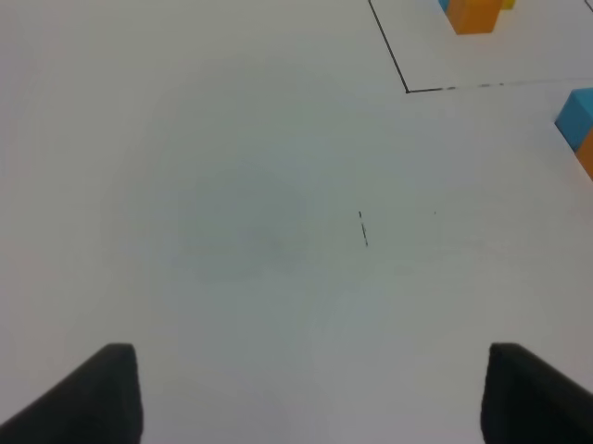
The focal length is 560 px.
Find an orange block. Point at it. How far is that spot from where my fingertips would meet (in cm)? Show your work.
Where the fingertips would meet: pixel (317, 362), depth ~ 12.4 cm
Orange block: pixel (470, 16), depth ~ 57.4 cm
Ahead = object depth - fingertip depth = 57.4 - 12.4 = 45.0 cm
Right of the fingertips ~ 16.7 cm
Down from the fingertips ~ -24.3 cm
Straight-line distance = sqrt(ahead**2 + right**2 + down**2) = sqrt(45.0**2 + 16.7**2 + (-24.3)**2) = 53.8 cm
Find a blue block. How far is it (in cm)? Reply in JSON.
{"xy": [575, 119], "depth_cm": 48.6}
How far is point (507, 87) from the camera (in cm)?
54.5
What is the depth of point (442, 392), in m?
0.364
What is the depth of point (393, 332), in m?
0.387
